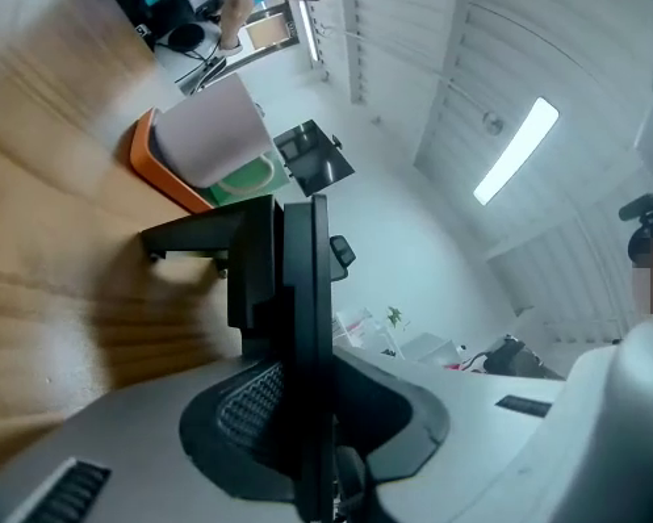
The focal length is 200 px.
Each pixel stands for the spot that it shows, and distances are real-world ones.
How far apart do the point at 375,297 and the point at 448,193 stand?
1841 millimetres

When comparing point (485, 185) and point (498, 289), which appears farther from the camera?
point (498, 289)

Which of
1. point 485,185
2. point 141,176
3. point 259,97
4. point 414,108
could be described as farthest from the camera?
point 259,97

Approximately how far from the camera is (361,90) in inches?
109.00

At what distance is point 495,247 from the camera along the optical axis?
1978 millimetres

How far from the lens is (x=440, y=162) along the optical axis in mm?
2329

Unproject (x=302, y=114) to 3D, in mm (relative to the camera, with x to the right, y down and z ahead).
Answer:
(-412, -2665, 3026)

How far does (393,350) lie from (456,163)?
2334mm

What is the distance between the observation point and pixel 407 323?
88.62 inches

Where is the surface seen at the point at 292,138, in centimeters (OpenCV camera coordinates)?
(-48.0, -175.3, 248.3)

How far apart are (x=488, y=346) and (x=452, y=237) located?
1.509 meters

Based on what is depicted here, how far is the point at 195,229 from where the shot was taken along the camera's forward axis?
9.5 centimetres

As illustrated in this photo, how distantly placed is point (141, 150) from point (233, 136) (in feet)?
0.250

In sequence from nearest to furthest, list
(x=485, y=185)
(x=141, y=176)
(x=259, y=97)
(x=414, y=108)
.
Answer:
(x=141, y=176), (x=485, y=185), (x=414, y=108), (x=259, y=97)

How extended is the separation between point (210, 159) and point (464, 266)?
9.539ft

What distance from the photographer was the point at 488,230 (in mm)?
2181

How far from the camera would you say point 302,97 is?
3145 mm

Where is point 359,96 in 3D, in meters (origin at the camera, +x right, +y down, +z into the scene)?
(0.654, -3.060, 2.959)

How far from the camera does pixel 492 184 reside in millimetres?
1419

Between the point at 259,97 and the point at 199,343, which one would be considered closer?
the point at 199,343

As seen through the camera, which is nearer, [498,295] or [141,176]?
[141,176]

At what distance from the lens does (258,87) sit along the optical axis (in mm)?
3063

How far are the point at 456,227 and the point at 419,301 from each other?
1.151 m
